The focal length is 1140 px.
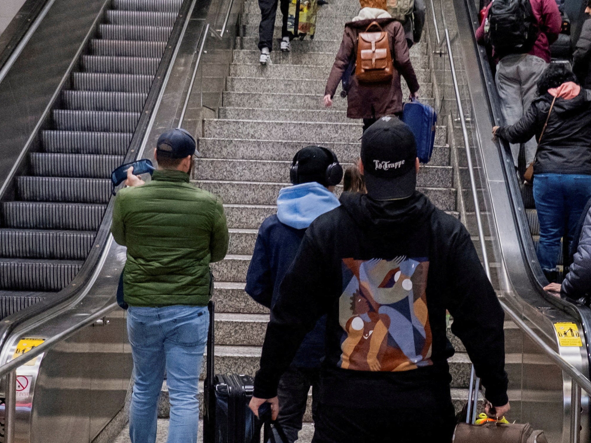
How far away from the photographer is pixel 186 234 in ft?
18.2

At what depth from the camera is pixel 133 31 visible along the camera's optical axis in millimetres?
12249

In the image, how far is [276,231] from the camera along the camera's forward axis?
16.2 feet

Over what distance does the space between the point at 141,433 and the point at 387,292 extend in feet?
9.41

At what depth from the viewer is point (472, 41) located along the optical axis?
388 inches

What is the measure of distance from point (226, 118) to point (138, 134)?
186 centimetres

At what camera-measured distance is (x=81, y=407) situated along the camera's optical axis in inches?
237

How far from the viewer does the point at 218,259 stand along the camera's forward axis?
18.8ft

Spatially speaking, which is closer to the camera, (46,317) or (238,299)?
(46,317)

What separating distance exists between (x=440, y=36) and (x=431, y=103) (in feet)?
3.02

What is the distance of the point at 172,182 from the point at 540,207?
2769 mm

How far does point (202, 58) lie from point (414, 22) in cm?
194

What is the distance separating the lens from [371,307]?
3287mm

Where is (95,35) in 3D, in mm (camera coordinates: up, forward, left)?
(1963, 12108, 2098)

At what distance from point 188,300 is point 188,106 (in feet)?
13.9

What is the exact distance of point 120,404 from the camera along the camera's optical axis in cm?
723

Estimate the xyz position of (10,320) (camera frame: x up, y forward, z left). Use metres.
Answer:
(-0.46, 5.45, 1.33)

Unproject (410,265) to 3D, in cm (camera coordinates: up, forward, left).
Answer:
(-13, 331, -34)

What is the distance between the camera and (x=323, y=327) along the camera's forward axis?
5010 mm
